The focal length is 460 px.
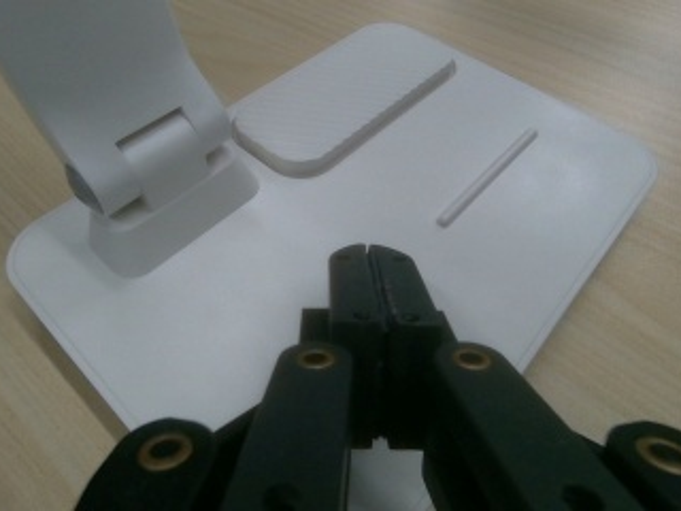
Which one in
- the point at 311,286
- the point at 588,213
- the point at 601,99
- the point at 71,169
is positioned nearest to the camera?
the point at 71,169

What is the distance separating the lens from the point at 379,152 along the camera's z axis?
0.149 meters

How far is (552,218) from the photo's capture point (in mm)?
138

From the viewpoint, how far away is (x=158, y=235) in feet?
0.386

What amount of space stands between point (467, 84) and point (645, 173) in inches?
2.63

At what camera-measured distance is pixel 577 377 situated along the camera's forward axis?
12.3 centimetres

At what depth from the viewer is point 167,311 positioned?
114 millimetres

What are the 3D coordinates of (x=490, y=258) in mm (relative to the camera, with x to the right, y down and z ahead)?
(41, 1, 129)

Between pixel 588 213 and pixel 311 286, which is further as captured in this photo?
pixel 588 213

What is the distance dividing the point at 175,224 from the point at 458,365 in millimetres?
83

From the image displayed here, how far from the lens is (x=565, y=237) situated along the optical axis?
5.31 inches

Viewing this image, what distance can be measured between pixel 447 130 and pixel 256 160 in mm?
65

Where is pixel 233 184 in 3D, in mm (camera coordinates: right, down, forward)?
(-30, -20, 129)

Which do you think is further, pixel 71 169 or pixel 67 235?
pixel 67 235

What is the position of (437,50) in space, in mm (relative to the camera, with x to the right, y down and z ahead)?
(37, -79, 178)

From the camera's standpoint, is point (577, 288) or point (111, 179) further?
point (577, 288)

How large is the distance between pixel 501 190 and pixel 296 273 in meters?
0.069

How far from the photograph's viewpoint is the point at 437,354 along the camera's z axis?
0.071 m

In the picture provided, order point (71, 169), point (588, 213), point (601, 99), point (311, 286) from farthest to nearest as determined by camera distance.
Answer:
point (601, 99)
point (588, 213)
point (311, 286)
point (71, 169)

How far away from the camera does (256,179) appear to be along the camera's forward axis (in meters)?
0.137

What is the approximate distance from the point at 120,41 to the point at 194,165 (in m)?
0.032

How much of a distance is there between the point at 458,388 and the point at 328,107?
0.382 ft

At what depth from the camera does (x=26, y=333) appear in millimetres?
125
